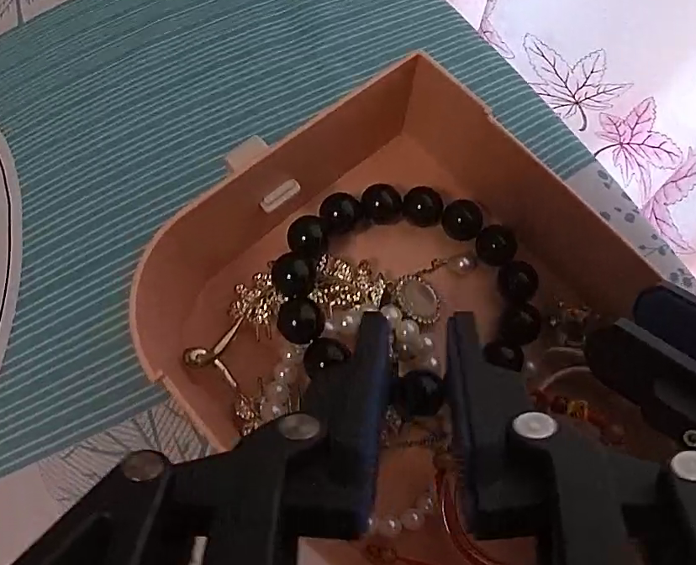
Input: For this image, is the camera closer to the table @ (139, 12) or not, when compared with the surface at (353, 257)?
Output: no
Input: Locate a pink open box and estimate the distance from the camera (centimeters).
Output: (350, 129), 17.3 cm
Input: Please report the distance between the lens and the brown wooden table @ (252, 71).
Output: no brown wooden table visible
